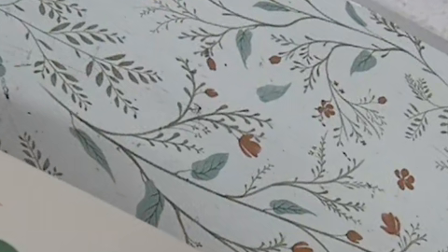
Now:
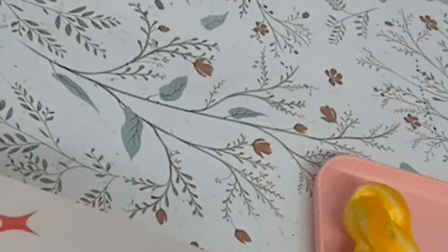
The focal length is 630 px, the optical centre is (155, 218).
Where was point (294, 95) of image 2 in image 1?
[353, 195]
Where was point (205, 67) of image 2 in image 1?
[252, 146]
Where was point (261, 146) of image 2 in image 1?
[303, 251]
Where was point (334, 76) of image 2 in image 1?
[405, 178]
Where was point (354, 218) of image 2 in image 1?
out of view
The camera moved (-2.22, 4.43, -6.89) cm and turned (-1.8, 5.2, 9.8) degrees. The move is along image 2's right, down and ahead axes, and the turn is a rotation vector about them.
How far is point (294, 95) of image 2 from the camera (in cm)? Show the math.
In image 1: (353, 195)
Lens distortion: small, but non-square pixels can throw off triangulation
Depth by eye ≈ 49.3 cm
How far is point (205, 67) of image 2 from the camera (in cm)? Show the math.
In image 1: (252, 146)
Lens distortion: small, but non-square pixels can throw off triangulation
Depth by eye ≈ 47.9 cm
